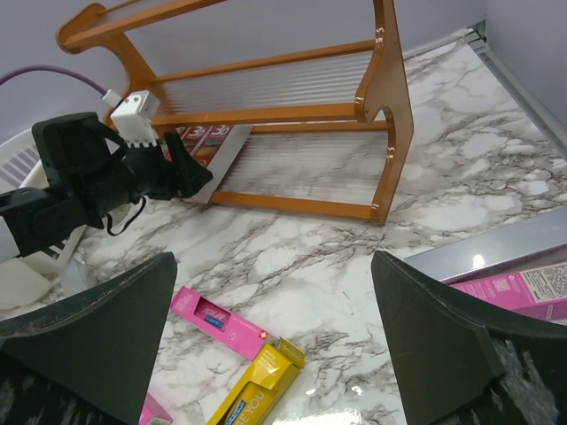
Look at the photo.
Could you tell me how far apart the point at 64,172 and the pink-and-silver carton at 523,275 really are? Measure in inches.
19.2

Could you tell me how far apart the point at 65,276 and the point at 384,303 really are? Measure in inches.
25.1

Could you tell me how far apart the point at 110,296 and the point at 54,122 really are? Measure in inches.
14.3

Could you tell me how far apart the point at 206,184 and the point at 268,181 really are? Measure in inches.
4.2

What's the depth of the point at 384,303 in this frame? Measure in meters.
0.131

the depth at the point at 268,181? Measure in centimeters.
60.5

